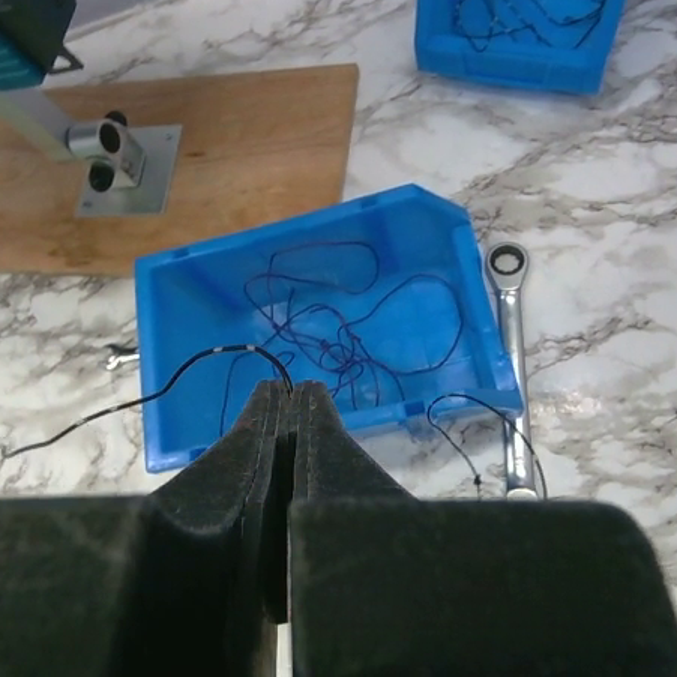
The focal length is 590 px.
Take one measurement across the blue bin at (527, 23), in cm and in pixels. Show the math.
Physical size: about 15.0 cm
Opposite edges: (418, 14), (617, 26)
Apparent size = sqrt((617 - 418)^2 + (26 - 14)^2) = 199 px
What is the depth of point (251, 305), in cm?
48.8
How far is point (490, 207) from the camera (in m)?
0.489
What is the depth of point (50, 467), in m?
0.520
